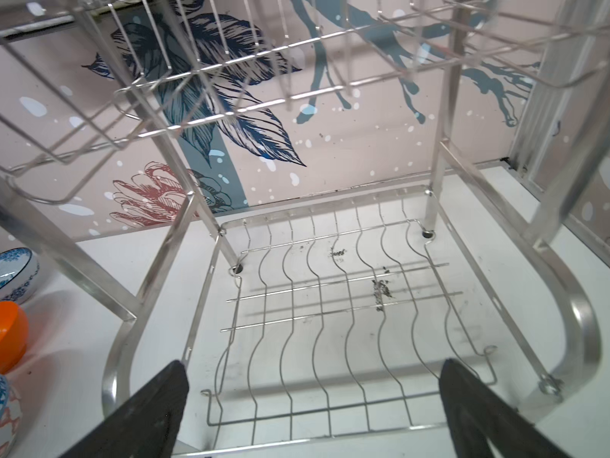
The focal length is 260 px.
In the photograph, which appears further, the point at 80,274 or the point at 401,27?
the point at 401,27

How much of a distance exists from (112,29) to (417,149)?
53.6 centimetres

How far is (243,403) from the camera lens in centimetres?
29.0

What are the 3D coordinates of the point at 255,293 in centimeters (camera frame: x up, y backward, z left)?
(-9.0, -38.7, 7.3)

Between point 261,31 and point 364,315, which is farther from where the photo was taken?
point 261,31

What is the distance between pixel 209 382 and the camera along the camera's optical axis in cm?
31.3

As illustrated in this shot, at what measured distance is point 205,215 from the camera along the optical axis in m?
0.34

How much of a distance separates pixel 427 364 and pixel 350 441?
0.11 m

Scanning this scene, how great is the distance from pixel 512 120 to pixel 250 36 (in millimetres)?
488

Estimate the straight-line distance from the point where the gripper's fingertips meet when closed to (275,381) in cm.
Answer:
23.6

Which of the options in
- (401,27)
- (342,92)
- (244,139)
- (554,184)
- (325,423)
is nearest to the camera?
(554,184)

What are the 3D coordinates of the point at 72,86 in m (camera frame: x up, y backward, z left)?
(0.218, -0.428, 0.377)

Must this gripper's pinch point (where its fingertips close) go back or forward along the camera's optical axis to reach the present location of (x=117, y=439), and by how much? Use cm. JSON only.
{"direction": "back", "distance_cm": 3.0}

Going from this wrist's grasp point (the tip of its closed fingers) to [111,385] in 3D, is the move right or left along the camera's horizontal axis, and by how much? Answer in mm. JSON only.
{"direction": "left", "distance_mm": 135}

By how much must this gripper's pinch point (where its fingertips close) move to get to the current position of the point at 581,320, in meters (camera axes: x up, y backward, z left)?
(-0.003, -0.057, -0.168)

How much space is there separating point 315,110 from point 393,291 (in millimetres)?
319

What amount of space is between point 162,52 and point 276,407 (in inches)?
19.27

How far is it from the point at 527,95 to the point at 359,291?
0.45 meters

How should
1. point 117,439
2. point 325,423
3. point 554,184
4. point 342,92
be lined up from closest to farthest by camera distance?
point 117,439 → point 554,184 → point 325,423 → point 342,92

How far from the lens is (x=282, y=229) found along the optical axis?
0.47 metres

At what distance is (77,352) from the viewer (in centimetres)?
37.9

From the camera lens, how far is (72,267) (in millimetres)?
167

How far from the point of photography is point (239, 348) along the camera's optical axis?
334mm

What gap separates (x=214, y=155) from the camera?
509 millimetres

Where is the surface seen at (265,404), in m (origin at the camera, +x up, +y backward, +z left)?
(-0.179, -0.284, 0.042)

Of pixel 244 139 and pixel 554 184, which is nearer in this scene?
pixel 554 184

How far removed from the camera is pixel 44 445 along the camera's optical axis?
0.985 feet
